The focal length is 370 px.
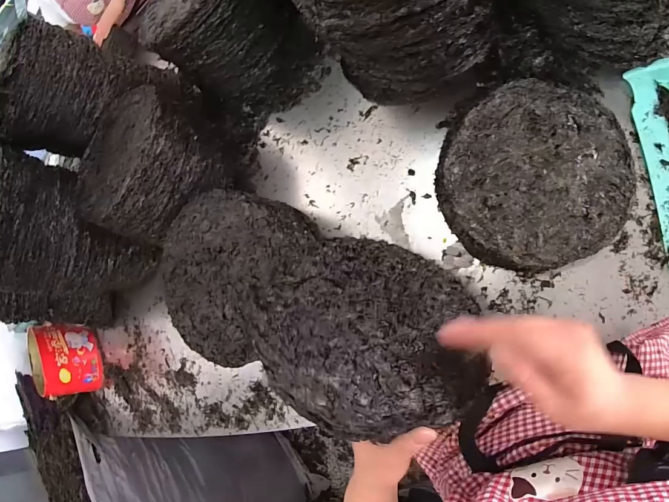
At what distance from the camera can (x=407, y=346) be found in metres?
0.270

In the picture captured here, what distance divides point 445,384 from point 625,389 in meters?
0.132

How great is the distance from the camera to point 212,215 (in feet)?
1.375

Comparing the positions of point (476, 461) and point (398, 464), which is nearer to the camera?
point (398, 464)

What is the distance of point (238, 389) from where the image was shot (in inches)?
20.90

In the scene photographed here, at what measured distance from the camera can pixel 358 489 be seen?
28.6 centimetres

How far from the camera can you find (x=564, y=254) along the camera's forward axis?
303 millimetres

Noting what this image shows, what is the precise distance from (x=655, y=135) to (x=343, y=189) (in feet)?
1.273

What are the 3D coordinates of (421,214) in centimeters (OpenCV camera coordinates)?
(10.0, -4.2, 41.7)

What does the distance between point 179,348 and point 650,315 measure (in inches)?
27.31

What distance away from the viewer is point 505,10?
0.336m

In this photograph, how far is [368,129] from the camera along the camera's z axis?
458 mm

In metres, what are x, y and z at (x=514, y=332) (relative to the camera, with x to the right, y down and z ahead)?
(0.108, 0.052, 0.206)

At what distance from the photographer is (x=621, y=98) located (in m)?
0.309

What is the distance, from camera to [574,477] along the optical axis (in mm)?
231

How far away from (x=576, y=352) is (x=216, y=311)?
36.2 centimetres

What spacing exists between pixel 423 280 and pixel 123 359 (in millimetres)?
685

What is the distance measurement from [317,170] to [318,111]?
0.286 ft

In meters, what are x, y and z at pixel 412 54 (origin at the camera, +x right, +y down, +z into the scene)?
(0.072, -0.210, 0.352)
